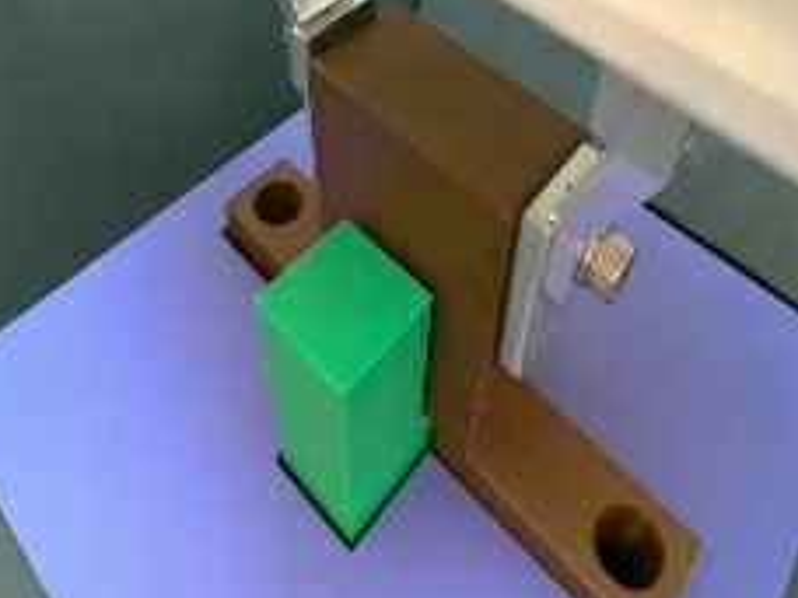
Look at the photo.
Q: Let me know whether the green block exceeds 24 mm in width. Reply YES or NO.
A: YES.
